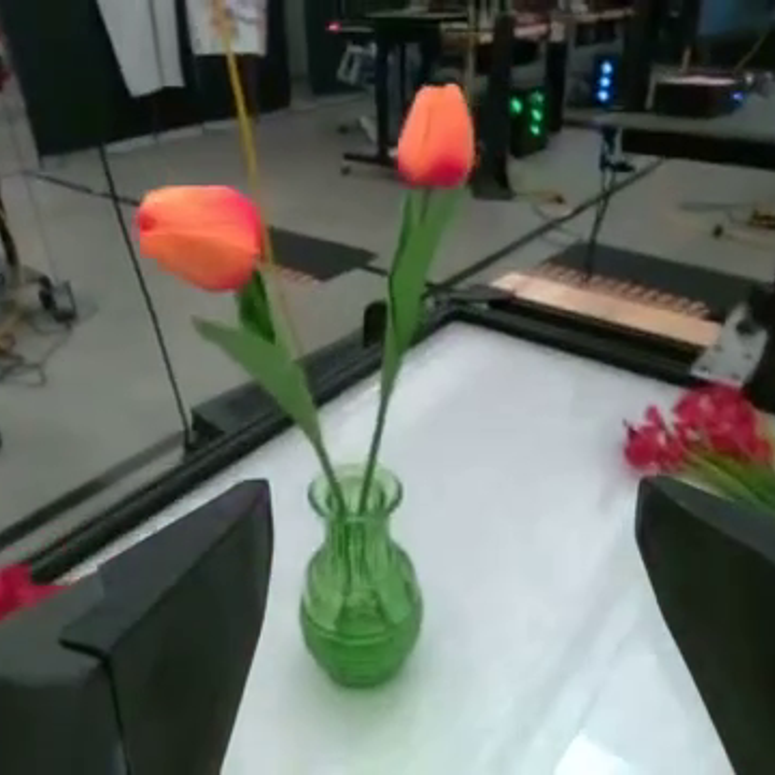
[request] If you cut the photo in half but wanted to keep the green leaf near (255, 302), which half would you throw away, left or right?
[reply] right
[request] To push the green leaf off the farther of the photo's left and right edges, which side of it do I poke, left or right?
[reply] left
[request] In a Cartesian frame with y pointing up over the image, would subtracting the y of the green vase from the y of the green leaf give a positive or negative number?
[reply] positive
